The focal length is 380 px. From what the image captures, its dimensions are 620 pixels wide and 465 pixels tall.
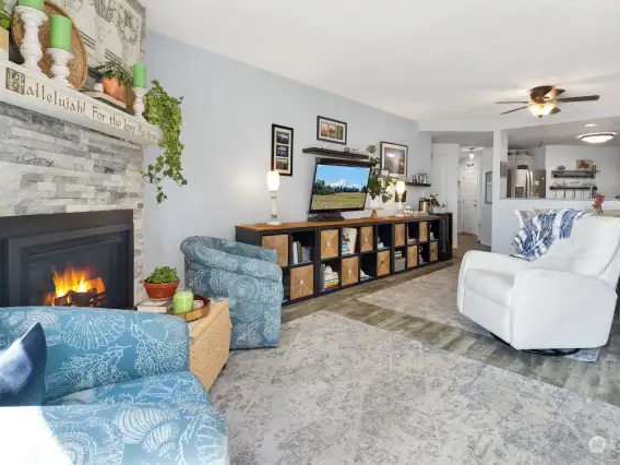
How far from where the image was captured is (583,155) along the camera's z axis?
8301mm

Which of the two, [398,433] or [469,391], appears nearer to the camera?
[398,433]

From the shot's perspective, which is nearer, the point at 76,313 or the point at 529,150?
the point at 76,313

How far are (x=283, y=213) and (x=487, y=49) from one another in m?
2.50

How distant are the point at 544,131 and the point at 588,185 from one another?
2905 mm

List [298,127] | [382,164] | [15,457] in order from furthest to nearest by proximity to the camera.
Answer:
[382,164]
[298,127]
[15,457]

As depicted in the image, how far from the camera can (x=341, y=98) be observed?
191 inches

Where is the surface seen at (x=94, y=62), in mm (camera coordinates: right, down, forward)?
(-1131, -893, 2052)

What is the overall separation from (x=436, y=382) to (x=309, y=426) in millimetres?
830

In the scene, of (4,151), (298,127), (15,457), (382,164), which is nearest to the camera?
(15,457)

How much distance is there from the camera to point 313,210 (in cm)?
451

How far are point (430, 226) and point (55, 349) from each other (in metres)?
5.55

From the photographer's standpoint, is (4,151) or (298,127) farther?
(298,127)

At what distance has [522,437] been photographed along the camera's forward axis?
164 cm

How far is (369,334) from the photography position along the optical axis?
2938mm

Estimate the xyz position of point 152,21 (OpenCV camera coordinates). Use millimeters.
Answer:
(-1193, -1603, 2942)

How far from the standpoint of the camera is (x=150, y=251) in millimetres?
3142

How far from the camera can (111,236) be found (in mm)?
2358

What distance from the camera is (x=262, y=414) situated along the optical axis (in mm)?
1851

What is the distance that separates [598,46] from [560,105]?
2468 millimetres

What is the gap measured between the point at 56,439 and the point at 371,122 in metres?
5.22

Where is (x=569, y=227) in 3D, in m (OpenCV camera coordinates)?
(2.02, -0.04, 2.89)

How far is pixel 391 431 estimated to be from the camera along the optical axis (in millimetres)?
1698
